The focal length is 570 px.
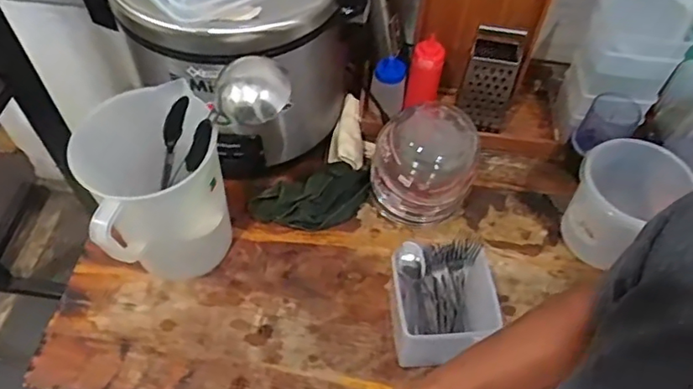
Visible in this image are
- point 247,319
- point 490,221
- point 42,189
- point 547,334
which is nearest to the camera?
point 547,334

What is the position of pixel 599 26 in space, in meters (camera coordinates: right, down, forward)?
(0.429, -0.286, 0.960)

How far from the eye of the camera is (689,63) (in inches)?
41.45

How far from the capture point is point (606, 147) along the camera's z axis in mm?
905

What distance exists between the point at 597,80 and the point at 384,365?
2.005 ft

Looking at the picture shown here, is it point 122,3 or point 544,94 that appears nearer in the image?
point 122,3

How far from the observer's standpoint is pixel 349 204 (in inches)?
40.42

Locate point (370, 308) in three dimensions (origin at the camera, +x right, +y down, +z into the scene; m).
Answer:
(0.039, 0.186, 0.920)

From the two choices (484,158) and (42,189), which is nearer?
(484,158)

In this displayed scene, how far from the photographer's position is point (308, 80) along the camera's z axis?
102.9cm

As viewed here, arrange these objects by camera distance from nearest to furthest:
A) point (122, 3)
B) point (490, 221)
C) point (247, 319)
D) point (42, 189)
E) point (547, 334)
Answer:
1. point (547, 334)
2. point (122, 3)
3. point (247, 319)
4. point (490, 221)
5. point (42, 189)

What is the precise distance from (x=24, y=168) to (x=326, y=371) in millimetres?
1636

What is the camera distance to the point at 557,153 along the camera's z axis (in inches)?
43.44

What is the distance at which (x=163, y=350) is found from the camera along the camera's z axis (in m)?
0.869

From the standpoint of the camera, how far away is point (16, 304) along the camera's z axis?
166.4 centimetres

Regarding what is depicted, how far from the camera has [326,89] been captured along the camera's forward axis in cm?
106.8

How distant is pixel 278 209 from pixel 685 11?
747 millimetres

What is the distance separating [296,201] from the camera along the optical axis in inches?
39.53

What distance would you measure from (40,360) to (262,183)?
1.500 feet

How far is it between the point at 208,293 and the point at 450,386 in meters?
0.516

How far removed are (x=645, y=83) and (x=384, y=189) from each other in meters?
0.491

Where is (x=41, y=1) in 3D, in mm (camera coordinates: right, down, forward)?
(-675, -428, 1252)

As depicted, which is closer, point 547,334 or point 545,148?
point 547,334
